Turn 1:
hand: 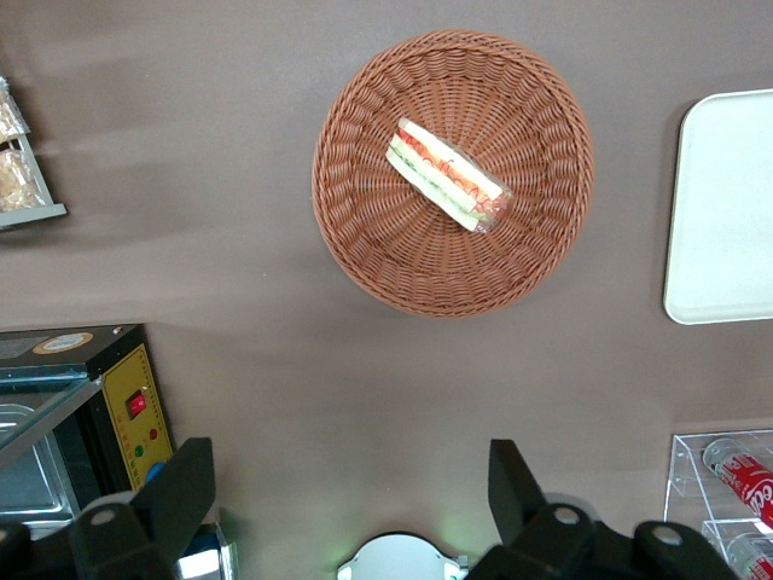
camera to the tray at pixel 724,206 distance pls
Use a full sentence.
By my estimate, the tray at pixel 724,206 is 21.3 inches from the camera.
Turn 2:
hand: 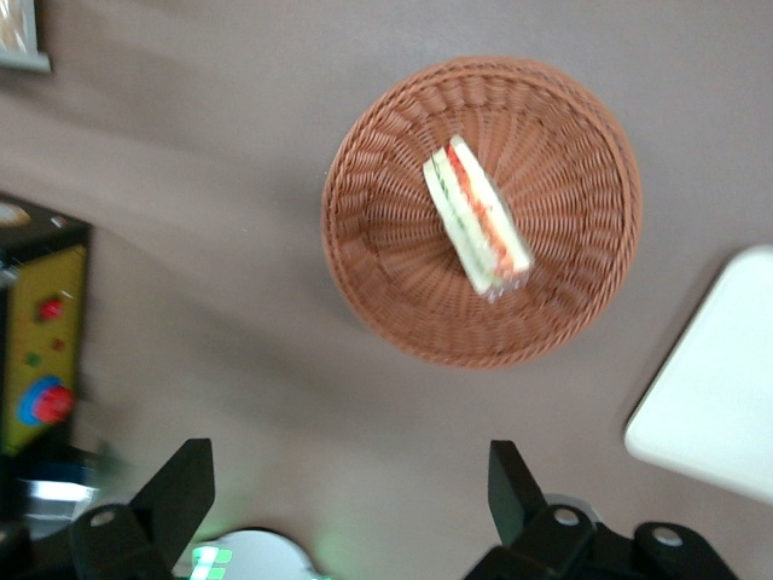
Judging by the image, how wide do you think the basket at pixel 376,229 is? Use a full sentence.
The width across the basket at pixel 376,229 works out to 11.4 inches.
